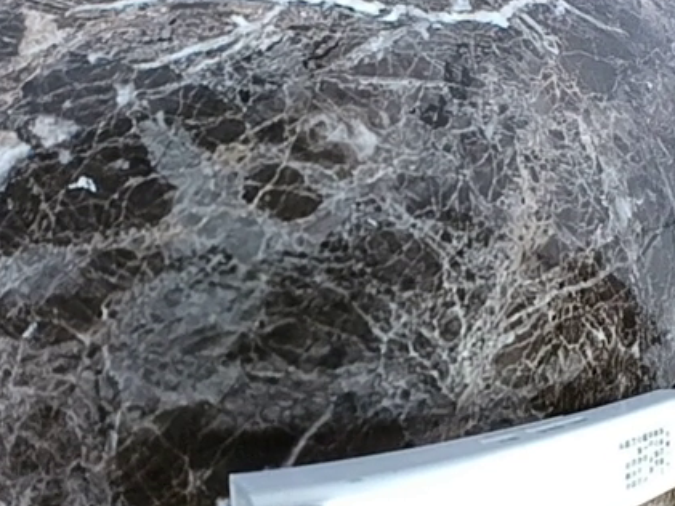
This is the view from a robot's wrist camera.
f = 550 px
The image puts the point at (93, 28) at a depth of 5 inches.
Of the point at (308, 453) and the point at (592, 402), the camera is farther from the point at (592, 402).
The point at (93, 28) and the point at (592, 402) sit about 7 inches from each other.
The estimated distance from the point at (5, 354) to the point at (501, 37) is 7 inches.
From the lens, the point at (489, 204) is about 6 inches away.
